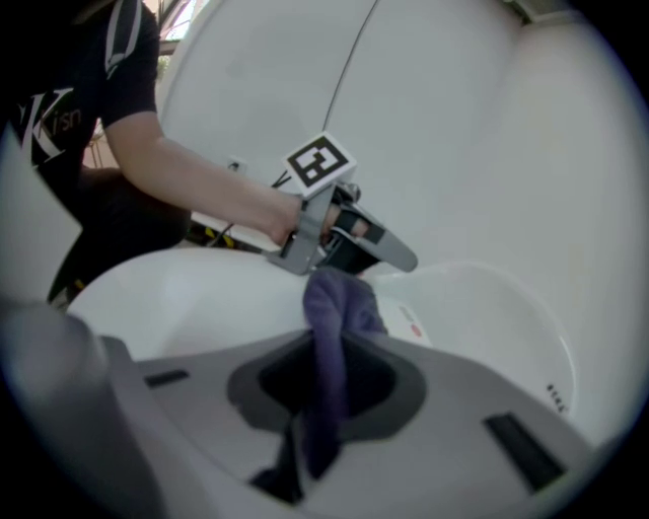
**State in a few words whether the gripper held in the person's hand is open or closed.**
Closed on the fabric

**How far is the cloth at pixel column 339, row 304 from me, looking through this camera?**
about 0.109 meters

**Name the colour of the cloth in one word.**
Purple

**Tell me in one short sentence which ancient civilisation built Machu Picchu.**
Machu Picchu was built by the Inca.

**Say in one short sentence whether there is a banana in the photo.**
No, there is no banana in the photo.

